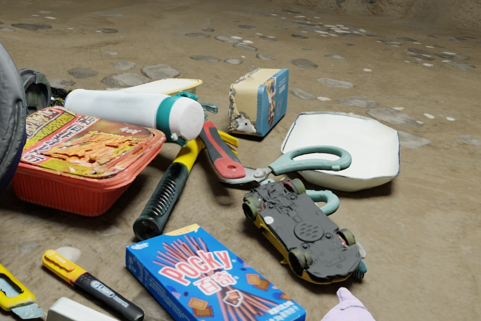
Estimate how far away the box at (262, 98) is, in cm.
85.5
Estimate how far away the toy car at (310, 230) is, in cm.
52.0
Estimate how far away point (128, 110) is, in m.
0.669
